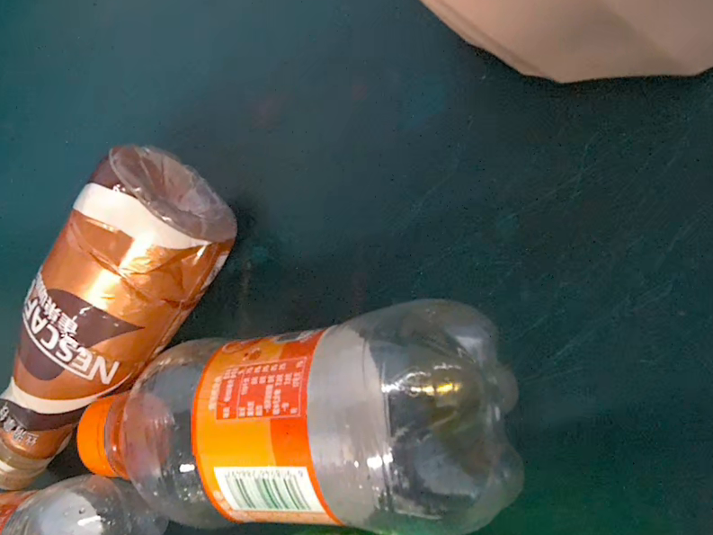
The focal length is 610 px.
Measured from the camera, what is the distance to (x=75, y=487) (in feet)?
0.697

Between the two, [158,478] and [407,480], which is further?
[158,478]

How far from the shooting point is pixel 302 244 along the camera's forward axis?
244mm

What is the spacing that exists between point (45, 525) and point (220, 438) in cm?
8.6

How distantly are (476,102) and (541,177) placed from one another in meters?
0.035

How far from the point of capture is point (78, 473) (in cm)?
26.6

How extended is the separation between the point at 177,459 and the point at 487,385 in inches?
3.79

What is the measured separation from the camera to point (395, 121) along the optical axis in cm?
23.7

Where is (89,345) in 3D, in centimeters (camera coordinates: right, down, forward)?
(-10.0, 2.7, 21.0)

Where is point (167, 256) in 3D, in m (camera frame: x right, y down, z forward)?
(-0.066, -0.004, 0.201)

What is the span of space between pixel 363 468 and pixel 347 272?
0.090 meters

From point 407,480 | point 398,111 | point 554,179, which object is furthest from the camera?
point 398,111

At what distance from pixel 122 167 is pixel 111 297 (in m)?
0.043

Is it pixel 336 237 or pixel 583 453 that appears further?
pixel 336 237

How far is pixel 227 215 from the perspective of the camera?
230mm

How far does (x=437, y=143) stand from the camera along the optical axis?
23.0 cm

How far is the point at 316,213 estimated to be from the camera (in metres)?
0.244

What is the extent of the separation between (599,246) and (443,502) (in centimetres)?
9.3

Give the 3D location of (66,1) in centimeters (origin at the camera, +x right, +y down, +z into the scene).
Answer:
(-16.6, -14.1, 32.9)

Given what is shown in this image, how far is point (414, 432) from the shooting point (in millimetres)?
157

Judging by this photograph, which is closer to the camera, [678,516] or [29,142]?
[678,516]

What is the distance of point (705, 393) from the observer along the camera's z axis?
18.5cm

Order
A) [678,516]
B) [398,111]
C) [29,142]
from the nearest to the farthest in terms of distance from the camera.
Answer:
[678,516], [398,111], [29,142]
